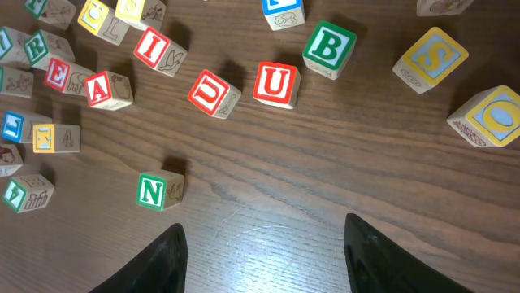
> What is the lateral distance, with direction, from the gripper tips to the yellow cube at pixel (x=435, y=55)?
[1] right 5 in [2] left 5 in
1
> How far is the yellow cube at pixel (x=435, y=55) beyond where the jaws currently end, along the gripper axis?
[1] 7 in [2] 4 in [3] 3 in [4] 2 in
2
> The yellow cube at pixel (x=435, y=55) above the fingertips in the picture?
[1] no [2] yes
2
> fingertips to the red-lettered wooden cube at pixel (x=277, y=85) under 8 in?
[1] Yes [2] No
1
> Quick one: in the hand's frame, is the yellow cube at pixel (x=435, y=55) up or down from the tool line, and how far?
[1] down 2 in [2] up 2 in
2
